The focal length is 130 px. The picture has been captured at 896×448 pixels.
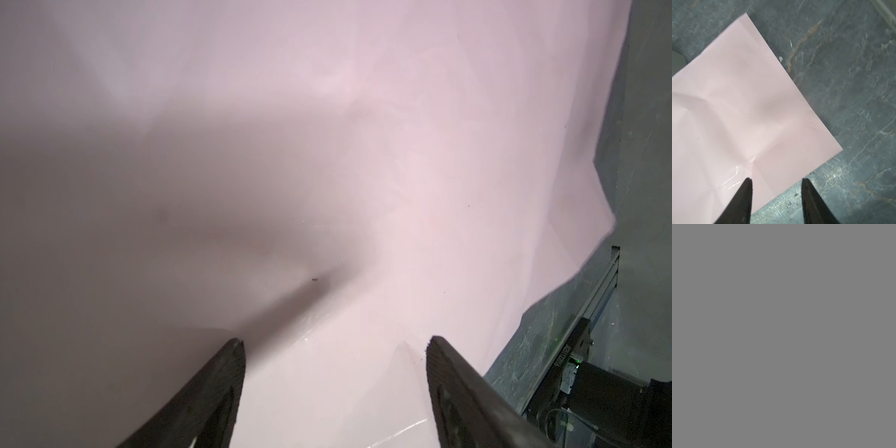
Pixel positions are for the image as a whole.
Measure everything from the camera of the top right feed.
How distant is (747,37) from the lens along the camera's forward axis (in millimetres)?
252

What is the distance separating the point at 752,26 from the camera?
25.3cm

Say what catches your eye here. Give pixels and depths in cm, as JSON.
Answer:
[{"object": "paper", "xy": [722, 116], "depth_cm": 24.4}]

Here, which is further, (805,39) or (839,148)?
(805,39)

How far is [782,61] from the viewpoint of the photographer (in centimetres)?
24.1

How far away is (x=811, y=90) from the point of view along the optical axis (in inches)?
9.07

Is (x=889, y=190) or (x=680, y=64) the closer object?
(x=889, y=190)

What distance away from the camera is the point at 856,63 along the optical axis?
226mm

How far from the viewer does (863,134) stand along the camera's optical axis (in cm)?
21.5

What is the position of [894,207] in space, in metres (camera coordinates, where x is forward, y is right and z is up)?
(0.203, 0.170, -0.137)

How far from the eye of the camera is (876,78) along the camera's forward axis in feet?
0.723

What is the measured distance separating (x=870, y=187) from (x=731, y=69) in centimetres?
31.5

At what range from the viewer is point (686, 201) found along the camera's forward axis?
237 mm

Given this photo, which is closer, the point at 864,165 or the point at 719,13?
the point at 864,165

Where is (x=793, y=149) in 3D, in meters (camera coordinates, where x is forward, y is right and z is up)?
(0.225, 0.017, -0.063)

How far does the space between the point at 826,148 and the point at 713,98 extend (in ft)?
0.770

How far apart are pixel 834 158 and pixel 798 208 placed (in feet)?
0.329

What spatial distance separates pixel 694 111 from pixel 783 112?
7.29 inches
